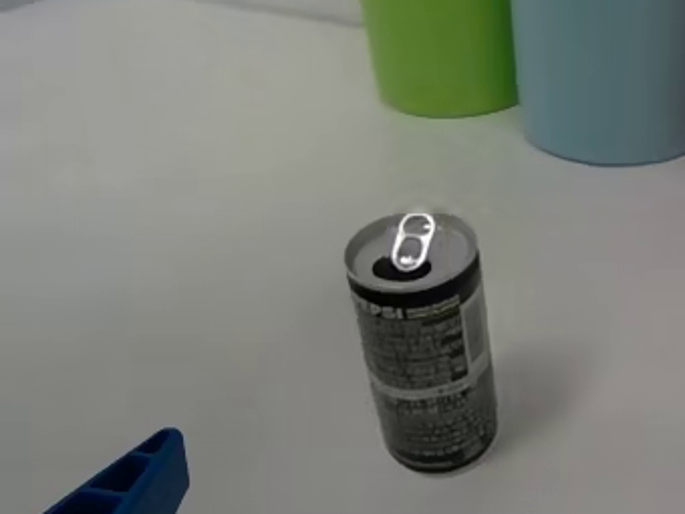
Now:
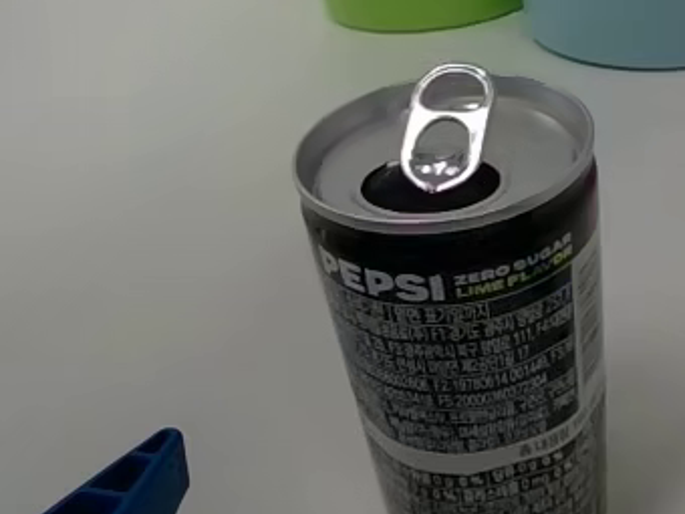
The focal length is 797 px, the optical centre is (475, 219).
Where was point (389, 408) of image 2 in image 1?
[378, 365]
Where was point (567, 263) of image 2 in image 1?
[457, 306]
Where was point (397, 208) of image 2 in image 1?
[387, 278]
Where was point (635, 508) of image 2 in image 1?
[511, 436]
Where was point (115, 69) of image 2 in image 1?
[222, 129]
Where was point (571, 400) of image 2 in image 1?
[463, 369]
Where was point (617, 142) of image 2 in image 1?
[560, 218]
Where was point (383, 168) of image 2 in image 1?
[383, 258]
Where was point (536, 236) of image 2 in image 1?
[445, 294]
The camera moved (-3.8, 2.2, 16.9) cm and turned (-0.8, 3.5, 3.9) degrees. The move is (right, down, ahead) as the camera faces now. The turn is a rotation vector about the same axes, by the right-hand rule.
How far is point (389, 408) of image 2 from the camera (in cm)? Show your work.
Match in image 1: (378, 365)
Lens distortion: small
Corrected for the turn = (378, 365) rotated by (0.8, -3.5, -3.9) degrees = (338, 363)
Parallax in x = 338 − 389 = -51 px
Pixels from centre = 338 − 475 = -137 px
Depth = (focal length × move right − pixels from centre × move ahead) ÷ parallax = (797 × (-3.8) − (-137) × 16.9) ÷ (-51) = (-3028.6 − (-2315.3)) ÷ (-51) = -713.3 ÷ (-51) = 14.0 cm
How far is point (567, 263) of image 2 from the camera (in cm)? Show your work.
Match in image 1: (457, 306)
Lens distortion: small
Corrected for the turn = (457, 306) rotated by (0.8, -3.5, -3.9) degrees = (414, 298)
Parallax in x = 414 − 567 = -153 px
Pixels from centre = 414 − 475 = -61 px
Depth = (focal length × move right − pixels from centre × move ahead) ÷ parallax = (797 × (-3.8) − (-61) × 16.9) ÷ (-153) = (-3028.6 − (-1030.9)) ÷ (-153) = -1997.7 ÷ (-153) = 13.1 cm
